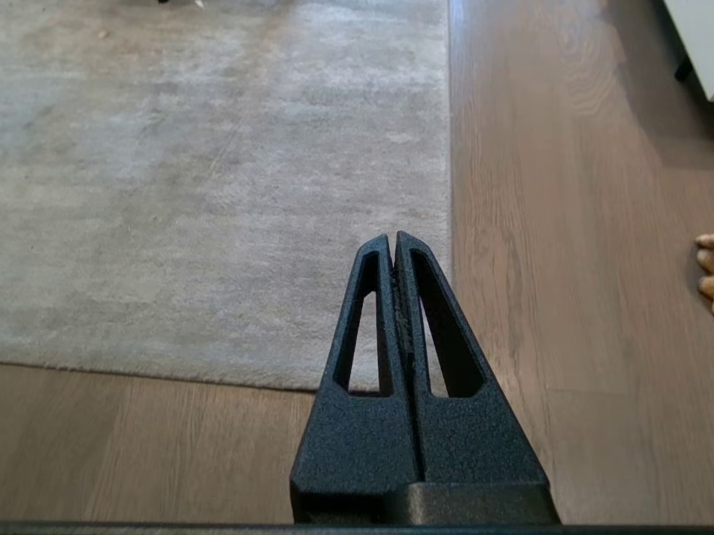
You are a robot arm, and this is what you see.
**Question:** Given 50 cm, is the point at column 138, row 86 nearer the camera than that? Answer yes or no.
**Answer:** no

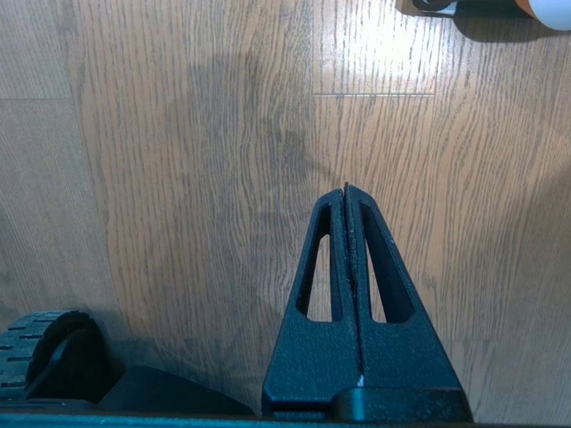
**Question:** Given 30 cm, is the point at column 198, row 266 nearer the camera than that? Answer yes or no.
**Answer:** no

